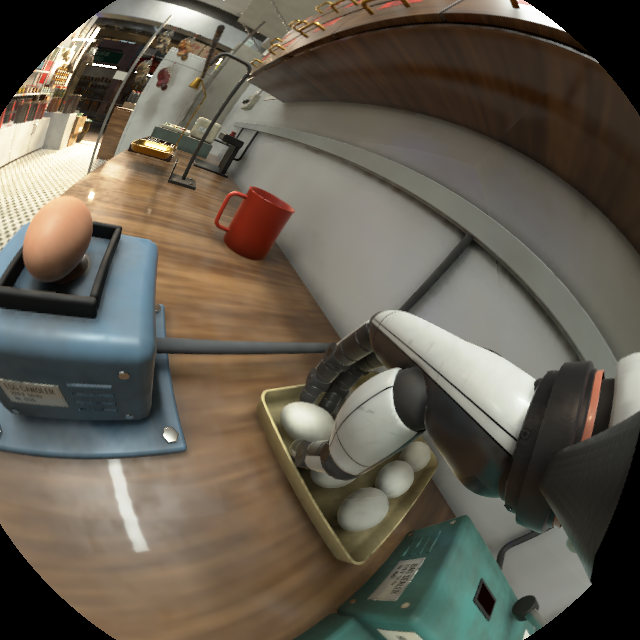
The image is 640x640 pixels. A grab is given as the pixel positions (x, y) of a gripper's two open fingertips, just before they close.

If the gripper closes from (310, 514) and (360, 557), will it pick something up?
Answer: No

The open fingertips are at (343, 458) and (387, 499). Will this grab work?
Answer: No

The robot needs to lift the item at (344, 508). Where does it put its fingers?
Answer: [[333, 490], [375, 527]]

